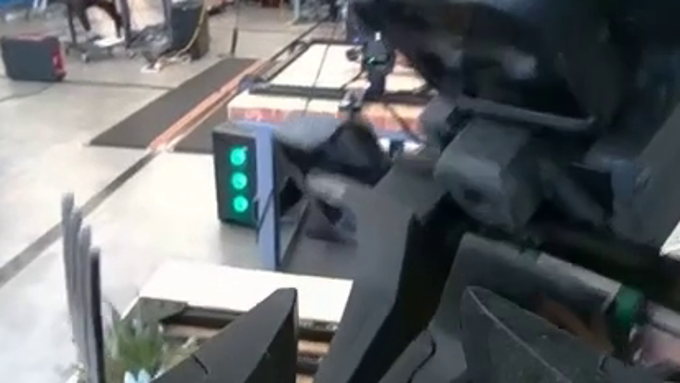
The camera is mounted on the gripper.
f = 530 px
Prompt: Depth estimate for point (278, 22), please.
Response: 5.54m

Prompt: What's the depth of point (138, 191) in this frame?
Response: 2.90m

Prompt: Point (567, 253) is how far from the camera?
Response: 0.12m

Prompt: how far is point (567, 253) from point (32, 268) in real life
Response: 2.53m

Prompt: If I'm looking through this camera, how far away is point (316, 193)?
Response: 0.19m

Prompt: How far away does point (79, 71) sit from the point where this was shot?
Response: 5.08m

